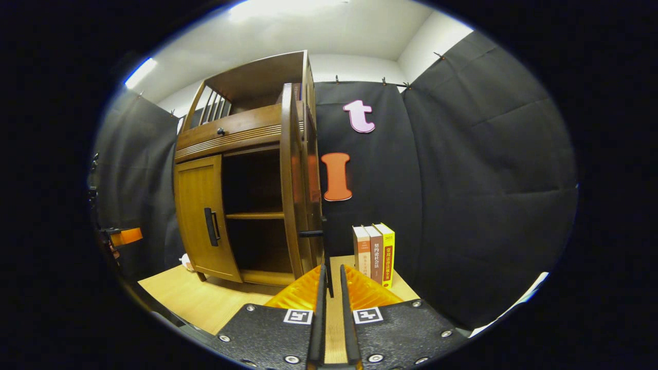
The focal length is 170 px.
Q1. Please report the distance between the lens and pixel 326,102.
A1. 109.1 centimetres

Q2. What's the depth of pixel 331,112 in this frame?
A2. 109.1 centimetres

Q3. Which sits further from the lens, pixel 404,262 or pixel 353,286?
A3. pixel 404,262

